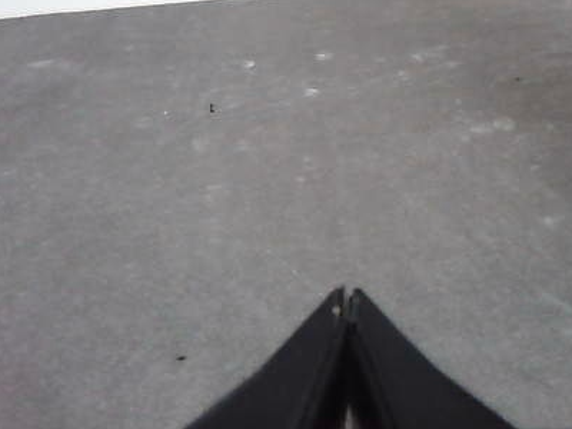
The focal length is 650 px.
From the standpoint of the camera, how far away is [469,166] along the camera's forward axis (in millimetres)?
385

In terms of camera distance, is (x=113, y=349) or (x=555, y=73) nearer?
(x=113, y=349)

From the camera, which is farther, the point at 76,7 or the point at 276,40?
the point at 76,7

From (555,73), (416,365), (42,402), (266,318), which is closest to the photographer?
(416,365)

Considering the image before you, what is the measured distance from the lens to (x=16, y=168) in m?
0.44

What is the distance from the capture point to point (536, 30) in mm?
550

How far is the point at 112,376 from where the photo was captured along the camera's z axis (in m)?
0.28

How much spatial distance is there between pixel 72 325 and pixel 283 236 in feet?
0.36

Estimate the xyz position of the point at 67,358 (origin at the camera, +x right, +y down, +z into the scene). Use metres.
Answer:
(-0.093, 0.061, 0.295)

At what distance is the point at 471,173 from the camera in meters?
0.38

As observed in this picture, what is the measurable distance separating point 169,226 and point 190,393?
119mm

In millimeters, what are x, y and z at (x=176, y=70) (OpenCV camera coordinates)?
(-91, -121, 549)

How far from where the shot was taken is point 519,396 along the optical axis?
9.80 inches

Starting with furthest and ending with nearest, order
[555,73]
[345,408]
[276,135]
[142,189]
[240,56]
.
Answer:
[240,56] > [555,73] > [276,135] > [142,189] > [345,408]

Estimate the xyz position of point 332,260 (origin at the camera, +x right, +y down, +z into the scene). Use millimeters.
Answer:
(23, 23, 326)

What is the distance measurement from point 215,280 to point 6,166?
0.20 metres

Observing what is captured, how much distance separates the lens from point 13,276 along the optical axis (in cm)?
34.5

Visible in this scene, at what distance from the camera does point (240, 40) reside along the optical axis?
594 mm

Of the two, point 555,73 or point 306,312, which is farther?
point 555,73

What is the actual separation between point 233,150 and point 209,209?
0.07 meters

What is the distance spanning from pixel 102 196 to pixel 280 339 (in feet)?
0.55

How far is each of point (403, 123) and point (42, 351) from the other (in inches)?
10.26

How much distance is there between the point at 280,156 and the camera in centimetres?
41.6
